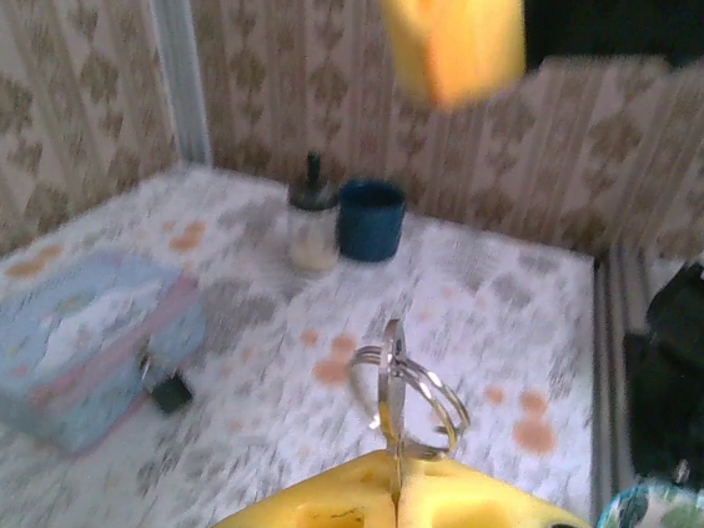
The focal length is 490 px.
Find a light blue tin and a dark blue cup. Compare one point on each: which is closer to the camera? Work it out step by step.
Light blue tin: at (85, 338), depth ≈ 39.7 cm
Dark blue cup: at (370, 220), depth ≈ 59.5 cm
Depths: 39.7 < 59.5
Closer to the camera: light blue tin
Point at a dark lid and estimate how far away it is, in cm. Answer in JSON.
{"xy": [312, 195], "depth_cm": 55.8}
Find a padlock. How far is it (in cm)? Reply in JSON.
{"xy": [172, 392], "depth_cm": 43.0}
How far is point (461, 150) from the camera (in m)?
0.733
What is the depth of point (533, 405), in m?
0.478
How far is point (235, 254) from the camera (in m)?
0.643
